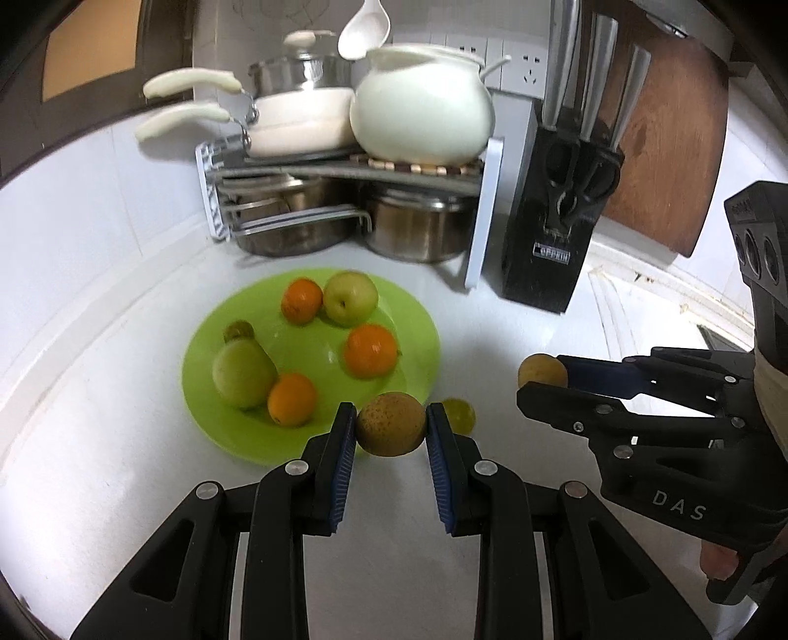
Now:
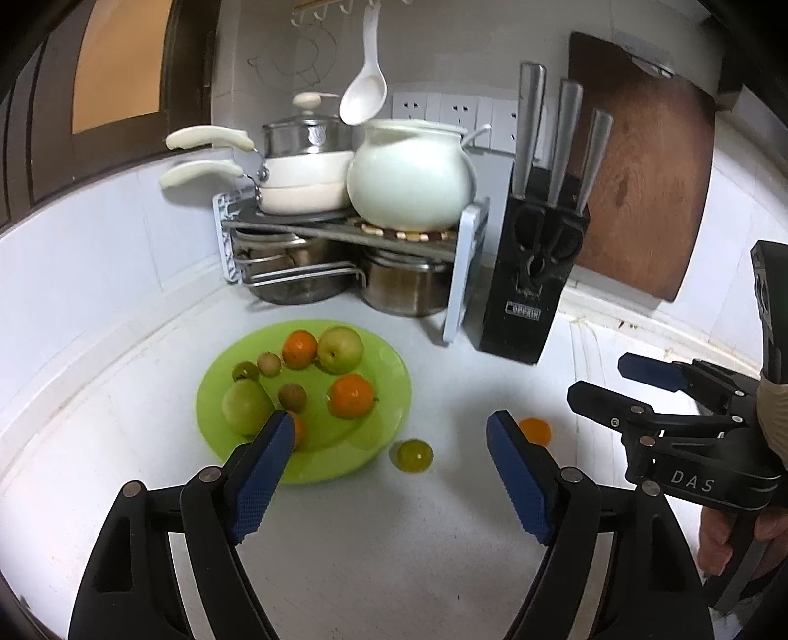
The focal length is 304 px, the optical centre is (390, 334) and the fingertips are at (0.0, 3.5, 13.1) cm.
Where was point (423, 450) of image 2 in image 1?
[462, 410]
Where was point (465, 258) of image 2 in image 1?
[493, 190]
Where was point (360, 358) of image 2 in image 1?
[374, 306]
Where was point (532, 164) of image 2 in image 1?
[563, 94]
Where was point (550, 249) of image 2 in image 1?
[584, 186]
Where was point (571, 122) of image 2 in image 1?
[606, 54]
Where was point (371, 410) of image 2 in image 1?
[394, 367]
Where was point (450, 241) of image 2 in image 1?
[470, 176]
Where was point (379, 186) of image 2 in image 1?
[389, 115]
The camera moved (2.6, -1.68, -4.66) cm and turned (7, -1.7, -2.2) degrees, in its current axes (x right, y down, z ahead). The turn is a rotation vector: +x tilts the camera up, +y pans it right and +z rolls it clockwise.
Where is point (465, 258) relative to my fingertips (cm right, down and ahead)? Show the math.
Same point in image 1: (493, 190)
Lens distortion: too large to triangulate
Depth ≈ 29.6 cm
Right of the camera ≈ 7.6 cm
Down from the camera ≈ -7.8 cm
From the fingertips = (right, down, depth) - fingertips = (7.6, -7.8, 29.6) - (0.0, 3.5, 13.1) = (7.6, -11.3, 16.5) cm
Between the fingers? no
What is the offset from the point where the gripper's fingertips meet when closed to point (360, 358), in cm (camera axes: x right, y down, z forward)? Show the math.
Same point in image 1: (374, 306)
Lens distortion: small
Corrected for the turn = (374, 306) rotated by (-7, 1.7, 2.2) degrees = (383, 343)
Shift in x = 383 - 360 = 23 px
Pixels from centre = 383 - 390 = -7 px
Depth = (focal length · move right - pixels from centre · move ahead) / shift = (304 · 2.6 - (-7) · (-4.66)) / 23 = (790.4 - 32.62) / 23 = 757.78 / 23 = 32.9 cm
Right of the camera = (x - centre x) · depth / focal length = (360 - 390) · 32.9 / 304 = -3.2 cm
Down from the camera = (y - centre y) · depth / focal length = (358 - 334) · 32.9 / 304 = 2.6 cm
From the fingertips = (right, down, depth) - fingertips = (-3.2, 2.6, 32.9) - (0.0, 3.5, 13.1) = (-3.2, -0.9, 19.8) cm
Between the fingers? no
